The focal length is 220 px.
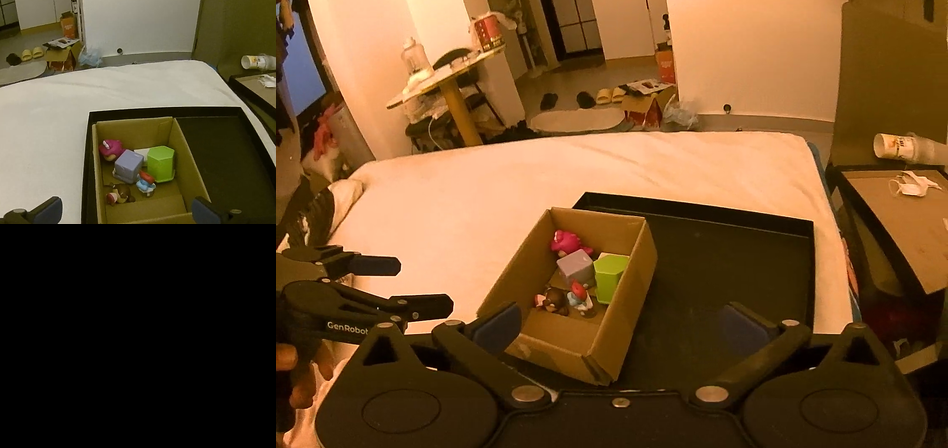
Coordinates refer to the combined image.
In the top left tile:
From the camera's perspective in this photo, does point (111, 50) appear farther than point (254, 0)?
Yes

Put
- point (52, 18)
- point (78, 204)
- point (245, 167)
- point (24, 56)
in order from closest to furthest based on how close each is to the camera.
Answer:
1. point (78, 204)
2. point (245, 167)
3. point (24, 56)
4. point (52, 18)

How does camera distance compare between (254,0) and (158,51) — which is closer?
(254,0)

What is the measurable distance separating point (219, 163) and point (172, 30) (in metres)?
1.503

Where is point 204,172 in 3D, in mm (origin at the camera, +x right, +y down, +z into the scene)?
(144, 123, 425)

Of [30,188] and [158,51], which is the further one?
[158,51]

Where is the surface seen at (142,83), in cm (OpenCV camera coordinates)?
(1.6, -9.2, 69.3)

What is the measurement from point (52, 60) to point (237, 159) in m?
1.507

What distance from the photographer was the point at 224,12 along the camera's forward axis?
0.771m

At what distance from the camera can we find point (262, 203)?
1.171 ft

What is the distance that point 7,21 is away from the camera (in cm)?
254.7

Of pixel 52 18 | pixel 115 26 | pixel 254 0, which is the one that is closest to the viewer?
pixel 254 0

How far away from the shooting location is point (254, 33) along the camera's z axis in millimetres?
842

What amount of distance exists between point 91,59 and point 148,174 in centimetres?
134.0

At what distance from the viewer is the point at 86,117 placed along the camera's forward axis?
560 millimetres

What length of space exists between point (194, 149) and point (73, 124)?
0.309 metres

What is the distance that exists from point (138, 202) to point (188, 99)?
0.380m

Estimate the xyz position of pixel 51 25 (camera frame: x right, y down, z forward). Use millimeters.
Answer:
(-1054, -1129, 2398)

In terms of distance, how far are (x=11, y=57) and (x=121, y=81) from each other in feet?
5.380

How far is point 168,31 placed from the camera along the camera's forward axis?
1709 millimetres

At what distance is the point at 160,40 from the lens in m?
1.749

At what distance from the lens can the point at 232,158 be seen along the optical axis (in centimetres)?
45.6

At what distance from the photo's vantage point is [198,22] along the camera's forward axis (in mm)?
1671
